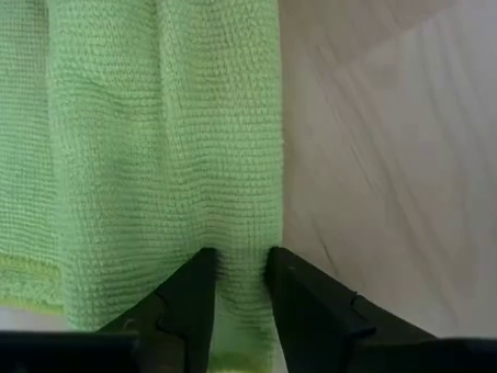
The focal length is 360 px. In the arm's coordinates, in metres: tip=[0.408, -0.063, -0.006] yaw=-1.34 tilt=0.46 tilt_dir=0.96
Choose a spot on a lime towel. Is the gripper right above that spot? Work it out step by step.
Lime towel: at (132, 143)
Going straight down, the gripper lands at: (244, 262)
Gap right in the image ≈ -0.033 m
Gap up in the image ≈ 0.036 m
Image right, in the arm's axes = (cos(yaw), sin(yaw)) = (cos(-1.34), sin(-1.34)) = (0.229, -0.973)
Image up, in the arm's axes = (-sin(yaw), cos(yaw)) = (0.973, 0.229)
Move = gap right · image right + gap up · image up = -0.033 · (0.229, -0.973) + 0.036 · (0.973, 0.229) = (0.027, 0.040) m
Goal = tip + move = (0.408, -0.063) + (0.027, 0.040) = (0.435, -0.023) m
Distance to move = √(0.027² + 0.040²) = 0.048 m
Lined up (within 0.02 m)? 0.048 ≥ 0.02, so no
